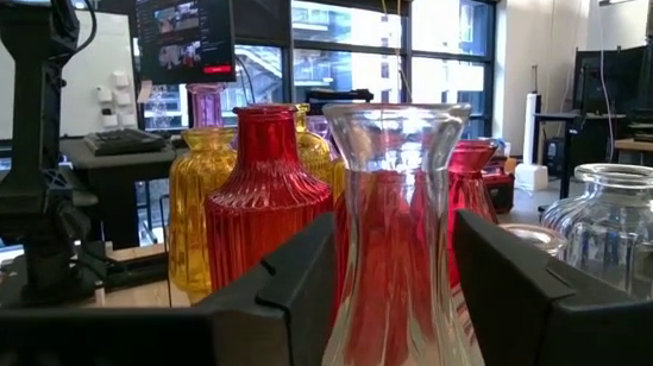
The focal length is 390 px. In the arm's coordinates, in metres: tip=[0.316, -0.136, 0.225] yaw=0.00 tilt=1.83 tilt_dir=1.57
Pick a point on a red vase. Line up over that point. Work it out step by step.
Red vase: pixel (271, 197)
Where the gripper would land: (395, 227)
Offset right in the picture ≈ -0.048 m
Offset up in the picture ≈ 0.056 m
Picture right, in the arm's axes = (cos(yaw), sin(yaw)) = (cos(0.00), sin(0.00)) = (1.000, 0.000)
Picture up, in the arm's axes = (-sin(yaw), cos(yaw)) = (0.000, 1.000)
Move = offset right * picture right + offset up * picture up = -0.048 * (1.000, 0.000) + 0.056 * (0.000, 1.000) = (-0.048, 0.056) m
Target = tip + move = (0.316, -0.136) + (-0.048, 0.056) = (0.268, -0.080) m
Distance to move = sqrt((-0.048)^2 + 0.056^2) = 0.074 m
Already lined up (within 0.02 m)? 0.074 >= 0.02, so no
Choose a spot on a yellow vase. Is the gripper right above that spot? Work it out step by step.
Yellow vase: pixel (200, 171)
Where the gripper would land: (395, 227)
Offset right in the picture ≈ -0.116 m
Offset up in the picture ≈ 0.146 m
Picture right, in the arm's axes = (cos(yaw), sin(yaw)) = (cos(0.00), sin(0.00)) = (1.000, 0.000)
Picture up, in the arm's axes = (-sin(yaw), cos(yaw)) = (0.000, 1.000)
Move = offset right * picture right + offset up * picture up = -0.116 * (1.000, 0.000) + 0.146 * (0.000, 1.000) = (-0.116, 0.146) m
Target = tip + move = (0.316, -0.136) + (-0.116, 0.146) = (0.200, 0.010) m
Distance to move = sqrt((-0.116)^2 + 0.146^2) = 0.186 m
Lined up (within 0.02 m)? 0.186 >= 0.02, so no
